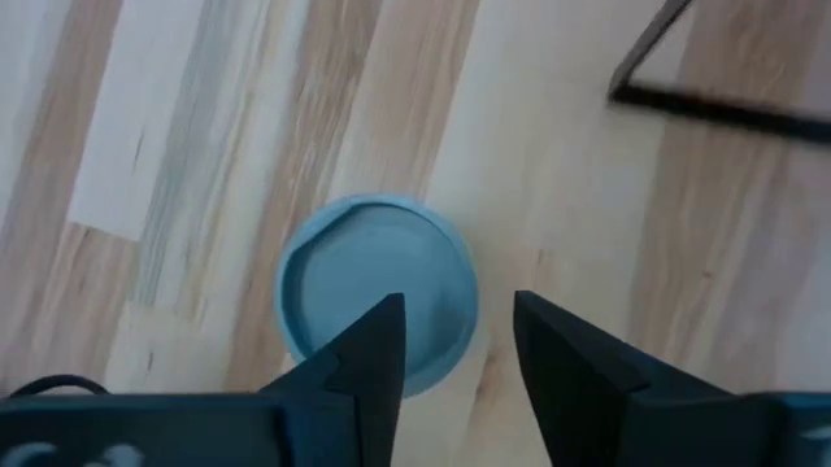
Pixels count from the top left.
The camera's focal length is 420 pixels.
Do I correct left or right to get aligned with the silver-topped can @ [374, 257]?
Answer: Left for the silver-topped can @ [374, 257].
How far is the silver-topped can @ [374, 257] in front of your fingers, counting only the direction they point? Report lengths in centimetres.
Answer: Looks like 3.8 cm.
